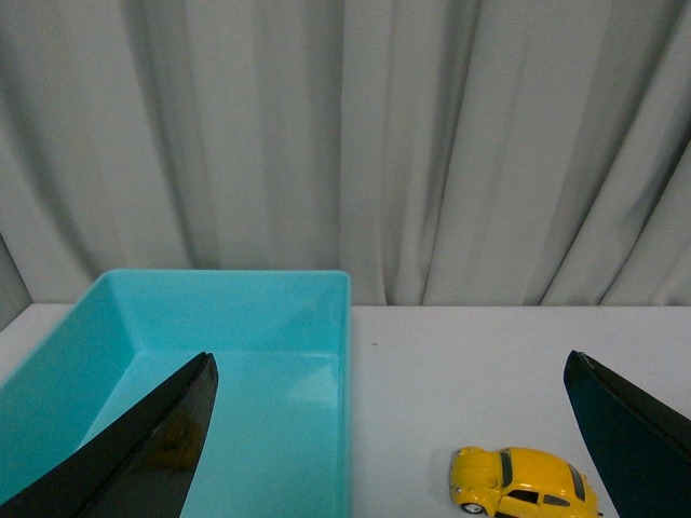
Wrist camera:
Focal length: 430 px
What's the camera's distance to point [111, 325] in centimeters? Roughly is fine. 42
Measure the teal bin near [346, 325] to the white table near [464, 350], straight line. Give it in centimeters. Roughly is fine. 18
Under 30 cm from the camera, the teal bin near [346, 325]? True or false? False
Is the distance from the camera to the white table near [464, 350] greater than the distance to the yellow beetle toy near [526, 481]? True or false? True
Need depth of point [423, 277] from the camera. Give it in centimeters. Roughly is fine. 54
